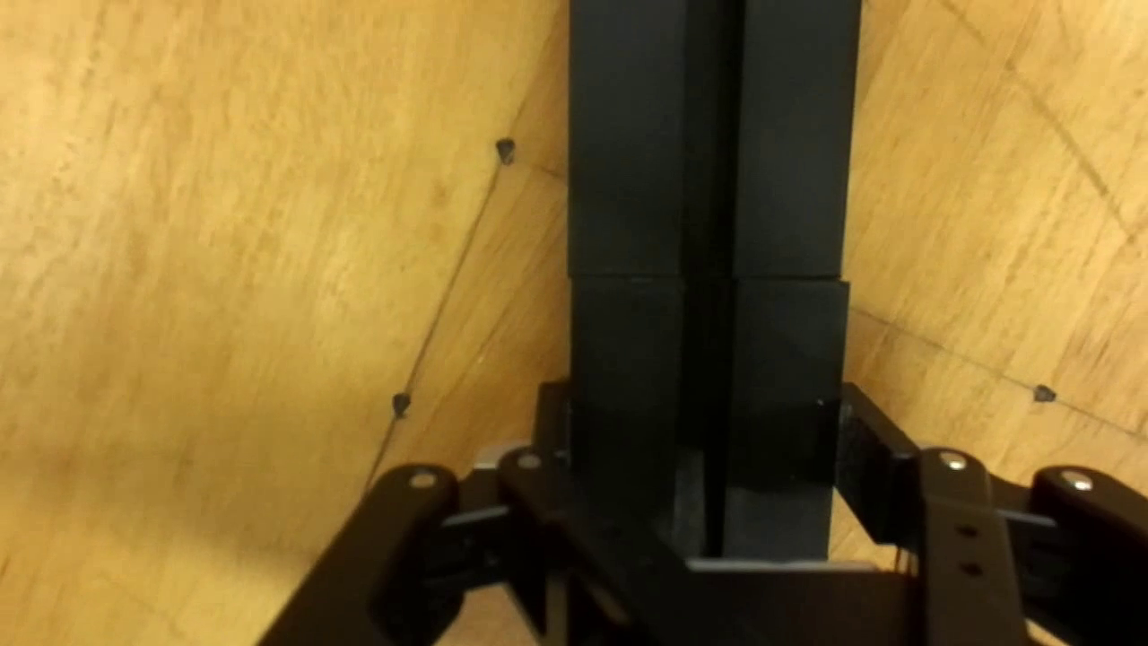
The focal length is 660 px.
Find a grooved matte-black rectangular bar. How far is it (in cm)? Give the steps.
Position in the image: (799, 64)
Edges: (740, 135), (850, 141)
Size in pixels = √((850 − 740)² + (141 − 135)²) = 110 px
True size ≈ 2.4 cm
Depth = focal length × true size ÷ size in pixels = 660 × 2.4 ÷ 110 = 14.4 cm
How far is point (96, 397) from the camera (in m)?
0.16
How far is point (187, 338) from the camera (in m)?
0.16
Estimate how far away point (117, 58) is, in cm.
15.3
